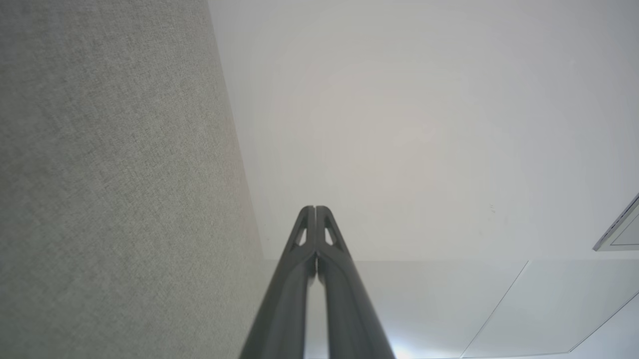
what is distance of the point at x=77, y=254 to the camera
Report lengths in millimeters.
Approximately 123mm.
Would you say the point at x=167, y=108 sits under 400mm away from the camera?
yes
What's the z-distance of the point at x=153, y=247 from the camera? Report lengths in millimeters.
177mm from the camera.
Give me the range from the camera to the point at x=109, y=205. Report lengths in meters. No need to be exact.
Close to 0.14m.
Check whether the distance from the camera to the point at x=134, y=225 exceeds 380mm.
no
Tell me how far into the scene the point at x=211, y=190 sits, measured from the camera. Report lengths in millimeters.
Close to 270mm.
